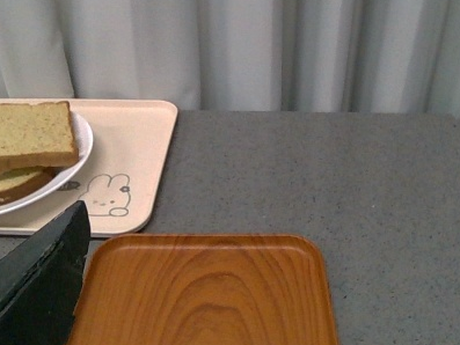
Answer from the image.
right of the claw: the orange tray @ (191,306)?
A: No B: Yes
A
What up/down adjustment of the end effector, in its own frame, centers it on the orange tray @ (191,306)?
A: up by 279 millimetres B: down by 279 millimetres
B
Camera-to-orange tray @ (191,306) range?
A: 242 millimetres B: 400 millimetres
B
